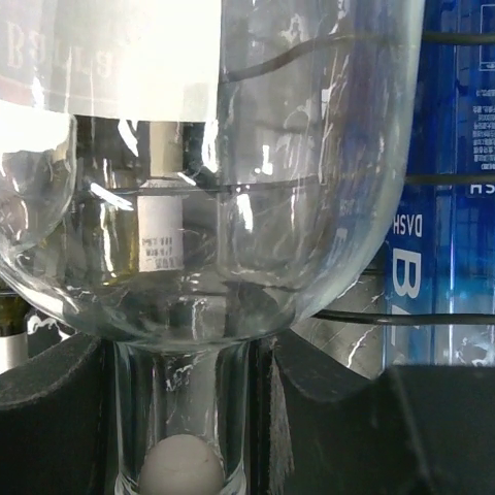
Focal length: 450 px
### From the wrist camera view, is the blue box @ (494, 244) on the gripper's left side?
No

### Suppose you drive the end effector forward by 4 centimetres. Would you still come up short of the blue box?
No

